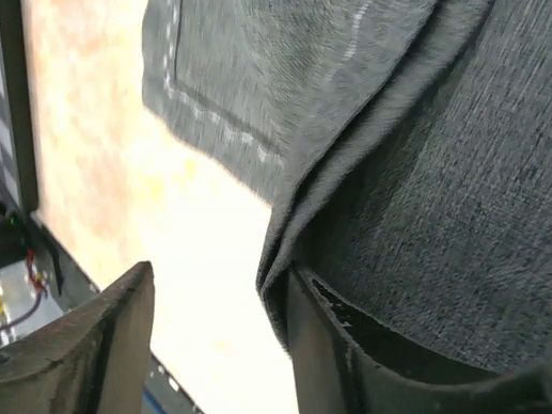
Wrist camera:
State whether the cloth at (x=430, y=91) appears left or right of the gripper.
(A) right
(B) left
Answer:
A
What is the forward (approach-axis) distance from the jaw tips to the cloth at (x=430, y=91)?
(A) 1.5cm
(B) 3.0cm
Answer:
B
